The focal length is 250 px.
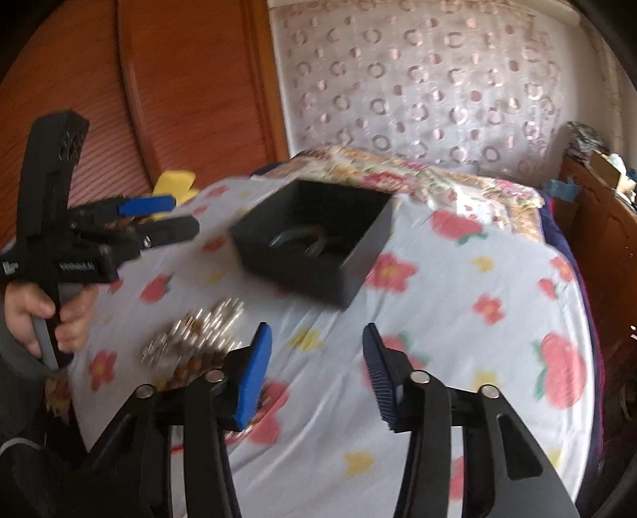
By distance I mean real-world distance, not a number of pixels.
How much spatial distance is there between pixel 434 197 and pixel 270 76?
1812 millimetres

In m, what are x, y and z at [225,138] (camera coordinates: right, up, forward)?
(-0.427, 0.606, 0.975)

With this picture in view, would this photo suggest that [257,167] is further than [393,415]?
Yes

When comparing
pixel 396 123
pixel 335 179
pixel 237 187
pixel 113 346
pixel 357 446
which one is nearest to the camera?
pixel 357 446

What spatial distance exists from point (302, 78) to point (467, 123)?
1.42 metres

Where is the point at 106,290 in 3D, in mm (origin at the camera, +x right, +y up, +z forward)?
(-318, -32, 267)

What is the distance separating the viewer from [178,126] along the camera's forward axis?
73.5 cm

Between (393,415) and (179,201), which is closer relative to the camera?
(393,415)

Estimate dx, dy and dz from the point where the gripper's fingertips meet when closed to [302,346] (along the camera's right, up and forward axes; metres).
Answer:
(-0.013, -0.025, 0.057)

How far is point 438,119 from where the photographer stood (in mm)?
1441

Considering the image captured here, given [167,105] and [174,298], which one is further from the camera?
[167,105]

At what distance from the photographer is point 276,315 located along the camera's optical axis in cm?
21.2

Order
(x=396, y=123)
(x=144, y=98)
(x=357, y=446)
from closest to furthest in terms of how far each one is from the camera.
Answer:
(x=357, y=446), (x=144, y=98), (x=396, y=123)

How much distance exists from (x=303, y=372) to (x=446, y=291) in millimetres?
148

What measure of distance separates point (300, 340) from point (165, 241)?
125mm

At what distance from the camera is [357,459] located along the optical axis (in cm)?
11.7

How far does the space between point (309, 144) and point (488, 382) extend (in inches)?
91.98

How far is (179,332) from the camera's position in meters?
0.18

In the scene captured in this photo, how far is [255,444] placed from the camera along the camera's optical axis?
13.0cm

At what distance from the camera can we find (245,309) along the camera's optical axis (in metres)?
0.22

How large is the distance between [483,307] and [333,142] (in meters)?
2.15

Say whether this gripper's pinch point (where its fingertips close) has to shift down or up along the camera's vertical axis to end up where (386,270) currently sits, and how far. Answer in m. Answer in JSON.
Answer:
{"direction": "up", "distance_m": 0.035}

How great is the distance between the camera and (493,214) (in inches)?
29.93

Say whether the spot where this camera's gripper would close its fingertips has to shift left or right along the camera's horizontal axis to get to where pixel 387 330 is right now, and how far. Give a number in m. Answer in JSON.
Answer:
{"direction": "right", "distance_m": 0.055}

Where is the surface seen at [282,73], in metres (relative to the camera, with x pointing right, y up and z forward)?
(-0.315, 1.765, 1.680)

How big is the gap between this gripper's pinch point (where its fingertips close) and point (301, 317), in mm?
80

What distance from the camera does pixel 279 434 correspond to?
135 millimetres
